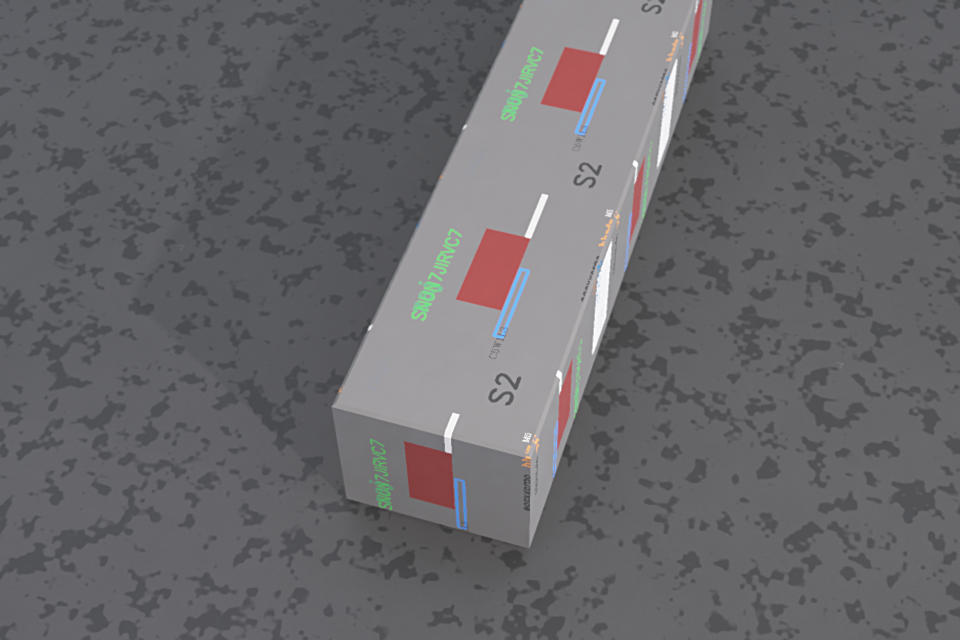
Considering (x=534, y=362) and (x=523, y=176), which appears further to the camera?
(x=523, y=176)

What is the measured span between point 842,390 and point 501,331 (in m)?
0.091

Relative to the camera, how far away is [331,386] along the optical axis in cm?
36.2

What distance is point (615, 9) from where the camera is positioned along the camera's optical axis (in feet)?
1.281

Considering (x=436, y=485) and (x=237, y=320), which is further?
(x=237, y=320)

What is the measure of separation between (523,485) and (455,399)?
2.3cm

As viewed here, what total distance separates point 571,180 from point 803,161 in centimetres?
8.8

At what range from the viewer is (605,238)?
340mm

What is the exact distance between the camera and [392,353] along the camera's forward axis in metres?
0.320

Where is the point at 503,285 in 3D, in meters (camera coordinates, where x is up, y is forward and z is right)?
(0.008, 0.332, 0.005)

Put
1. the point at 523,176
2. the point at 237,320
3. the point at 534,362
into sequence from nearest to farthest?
the point at 534,362, the point at 523,176, the point at 237,320

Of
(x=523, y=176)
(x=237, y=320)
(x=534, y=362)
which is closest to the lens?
(x=534, y=362)

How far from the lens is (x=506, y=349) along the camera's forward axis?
0.320 metres

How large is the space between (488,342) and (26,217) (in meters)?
0.150

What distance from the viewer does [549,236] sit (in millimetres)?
341

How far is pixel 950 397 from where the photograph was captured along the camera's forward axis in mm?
357

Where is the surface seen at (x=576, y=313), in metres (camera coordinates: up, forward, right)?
(0.001, 0.326, 0.021)

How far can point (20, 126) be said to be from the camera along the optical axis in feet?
1.382

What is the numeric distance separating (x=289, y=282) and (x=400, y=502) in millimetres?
77

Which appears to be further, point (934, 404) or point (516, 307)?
point (934, 404)

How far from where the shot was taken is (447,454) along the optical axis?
0.313 metres

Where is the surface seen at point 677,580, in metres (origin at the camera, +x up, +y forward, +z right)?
(-0.058, 0.327, 0.044)
